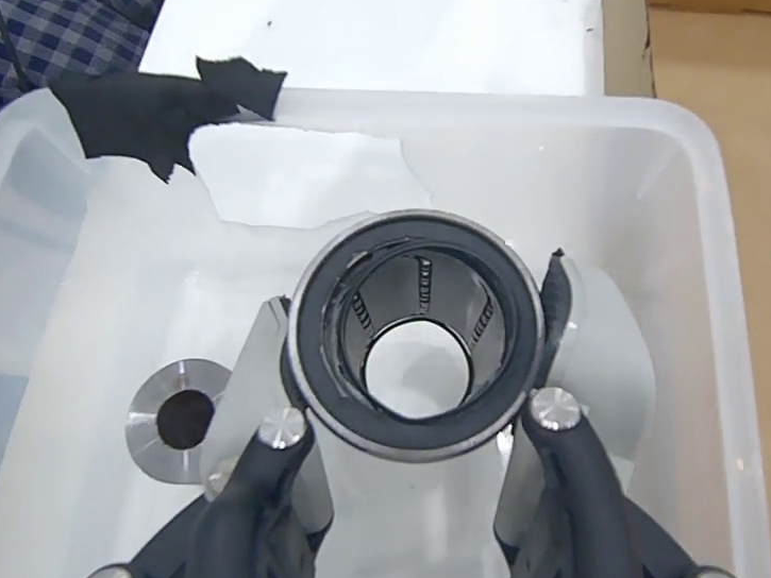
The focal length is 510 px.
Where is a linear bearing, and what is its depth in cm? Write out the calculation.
Location: (316, 359)
Edges: (289, 330), (541, 342)
Span in pixels = √((541 - 289)² + (342 - 330)²) = 252 px
True span ≈ 5.1 cm
Distance from the camera = focal length × true span / span in pixels = 510 × 5.1 / 252 = 10.3 cm
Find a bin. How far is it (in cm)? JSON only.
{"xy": [465, 108], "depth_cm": 13.3}
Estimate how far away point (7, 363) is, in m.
0.140
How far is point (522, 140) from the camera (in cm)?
13.8
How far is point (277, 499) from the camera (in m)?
0.078
